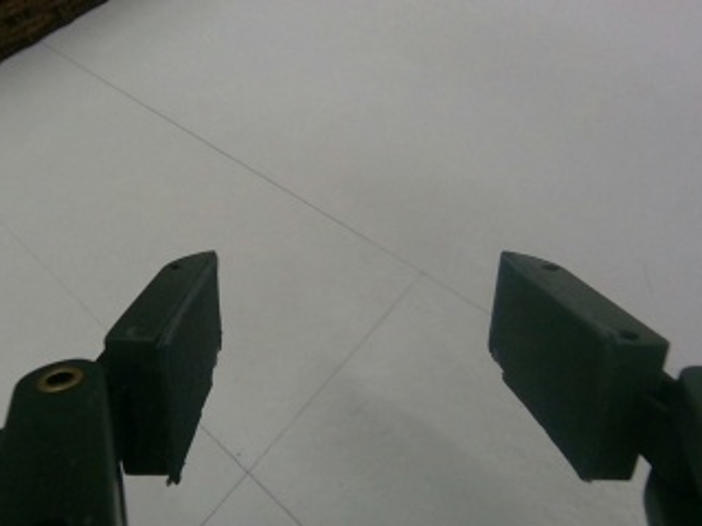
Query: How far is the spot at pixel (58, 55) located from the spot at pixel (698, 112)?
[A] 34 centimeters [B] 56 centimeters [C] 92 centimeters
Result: [A]
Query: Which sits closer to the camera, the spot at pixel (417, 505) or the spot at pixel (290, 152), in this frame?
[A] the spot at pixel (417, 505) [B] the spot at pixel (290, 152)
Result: [A]
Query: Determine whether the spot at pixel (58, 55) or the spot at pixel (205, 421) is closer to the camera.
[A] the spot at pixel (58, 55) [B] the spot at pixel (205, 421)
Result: [B]
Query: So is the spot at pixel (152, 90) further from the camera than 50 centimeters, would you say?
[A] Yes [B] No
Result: [B]
